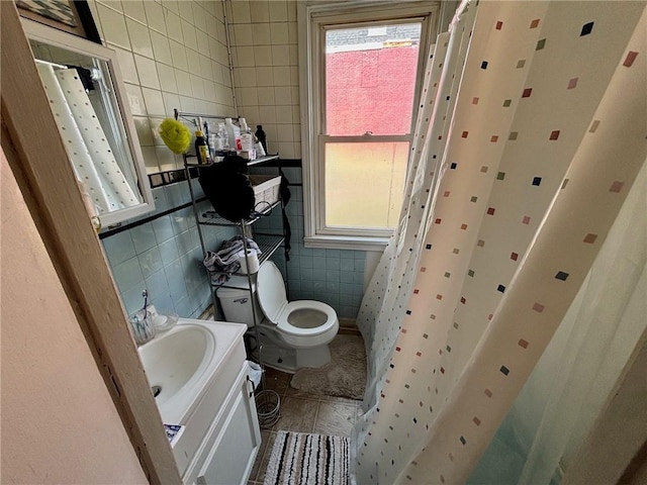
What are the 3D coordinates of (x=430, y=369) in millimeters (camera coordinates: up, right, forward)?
(-398, 335, 828)

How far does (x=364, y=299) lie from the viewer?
2.04 metres

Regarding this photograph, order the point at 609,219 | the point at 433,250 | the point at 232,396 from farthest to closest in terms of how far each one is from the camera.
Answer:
1. the point at 232,396
2. the point at 433,250
3. the point at 609,219

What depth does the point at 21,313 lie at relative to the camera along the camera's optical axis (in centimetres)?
28

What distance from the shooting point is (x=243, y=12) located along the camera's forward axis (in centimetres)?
153

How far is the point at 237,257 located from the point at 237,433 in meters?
0.82

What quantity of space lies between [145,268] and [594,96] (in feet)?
4.53

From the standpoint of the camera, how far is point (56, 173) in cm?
30

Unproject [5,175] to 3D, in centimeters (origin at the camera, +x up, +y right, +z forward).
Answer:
(7, -32, 26)

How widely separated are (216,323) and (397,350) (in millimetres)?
718

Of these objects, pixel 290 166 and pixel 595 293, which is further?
pixel 290 166

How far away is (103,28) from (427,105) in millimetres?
1245

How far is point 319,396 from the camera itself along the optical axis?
1667 millimetres

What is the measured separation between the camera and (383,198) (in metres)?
1.94

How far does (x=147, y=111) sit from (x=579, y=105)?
1328 millimetres

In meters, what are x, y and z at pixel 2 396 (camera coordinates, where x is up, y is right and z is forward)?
(-0.15, -0.31, 0.26)

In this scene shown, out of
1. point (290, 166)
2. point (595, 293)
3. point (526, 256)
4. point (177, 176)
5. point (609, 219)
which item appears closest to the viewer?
point (609, 219)

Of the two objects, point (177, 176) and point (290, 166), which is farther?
point (290, 166)

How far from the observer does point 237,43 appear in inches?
63.0

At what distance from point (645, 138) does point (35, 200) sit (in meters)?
0.74

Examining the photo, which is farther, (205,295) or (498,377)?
(205,295)

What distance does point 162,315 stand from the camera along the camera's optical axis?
1085mm

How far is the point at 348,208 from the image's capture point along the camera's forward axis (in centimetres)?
200
